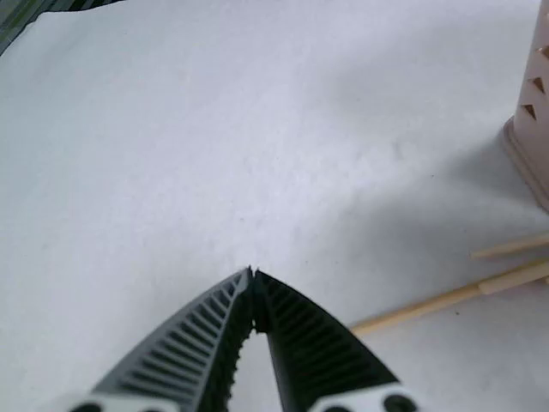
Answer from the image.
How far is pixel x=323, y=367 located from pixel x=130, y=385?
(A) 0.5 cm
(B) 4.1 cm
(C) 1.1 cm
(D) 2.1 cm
B
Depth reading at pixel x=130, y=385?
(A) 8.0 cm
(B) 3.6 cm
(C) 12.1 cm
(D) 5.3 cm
A
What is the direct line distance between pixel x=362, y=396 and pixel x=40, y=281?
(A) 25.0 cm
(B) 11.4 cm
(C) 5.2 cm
A
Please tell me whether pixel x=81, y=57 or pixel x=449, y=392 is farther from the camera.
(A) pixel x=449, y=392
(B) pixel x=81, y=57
B
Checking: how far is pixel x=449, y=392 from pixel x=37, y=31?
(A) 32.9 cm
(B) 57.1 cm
B
